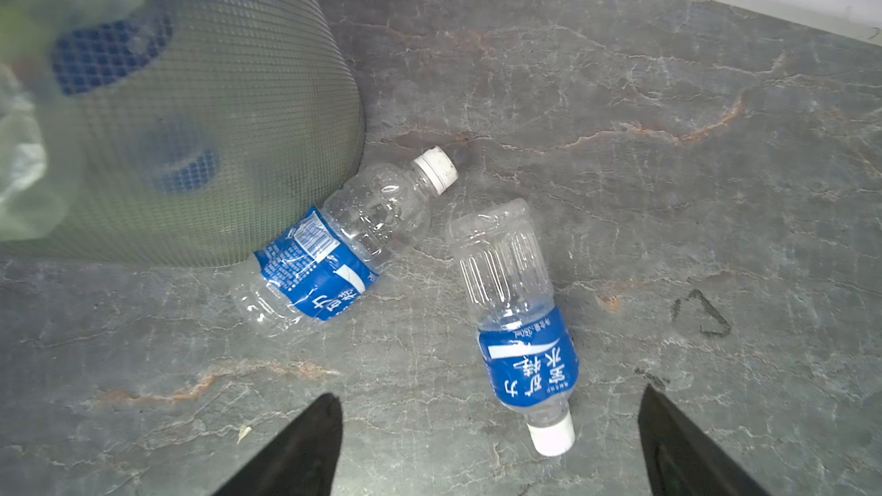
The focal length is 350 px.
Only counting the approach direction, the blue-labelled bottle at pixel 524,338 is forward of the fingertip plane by ten centimetres.
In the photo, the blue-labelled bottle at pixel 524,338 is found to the right of the gripper.
